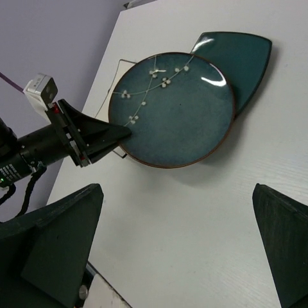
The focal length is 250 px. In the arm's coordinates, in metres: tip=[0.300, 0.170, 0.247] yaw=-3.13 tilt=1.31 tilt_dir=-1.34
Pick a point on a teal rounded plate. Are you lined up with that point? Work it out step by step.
Teal rounded plate: at (246, 58)
Where the gripper would land, going straight down: (296, 223)
Gap right in the image ~ -0.031 m
Gap up in the image ~ 0.272 m
Image right, in the arm's axes = (cos(yaw), sin(yaw)) = (cos(-3.13), sin(-3.13)) = (-1.000, -0.012)
Image up, in the arm's axes = (-sin(yaw), cos(yaw)) = (0.012, -1.000)
Move = gap right * image right + gap up * image up = -0.031 * (-1.000, -0.012) + 0.272 * (0.012, -1.000) = (0.034, -0.272) m
Target = tip + move = (0.300, 0.170) + (0.034, -0.272) = (0.334, -0.102) m
Length of the move = sqrt(0.034**2 + (-0.272)**2) = 0.274 m
Lined up (within 0.02 m)? 0.274 >= 0.02, so no
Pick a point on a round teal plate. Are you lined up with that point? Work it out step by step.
Round teal plate: at (175, 109)
Where the gripper would land, going straight down: (296, 223)
Gap right in the image ~ -0.149 m
Gap up in the image ~ 0.196 m
Image right, in the arm's axes = (cos(yaw), sin(yaw)) = (cos(-3.13), sin(-3.13)) = (-1.000, -0.012)
Image up, in the arm's axes = (-sin(yaw), cos(yaw)) = (0.012, -1.000)
Move = gap right * image right + gap up * image up = -0.149 * (-1.000, -0.012) + 0.196 * (0.012, -1.000) = (0.151, -0.194) m
Target = tip + move = (0.300, 0.170) + (0.151, -0.194) = (0.451, -0.024) m
Length of the move = sqrt(0.151**2 + (-0.194)**2) = 0.246 m
Lined up (within 0.02 m)? 0.246 >= 0.02, so no
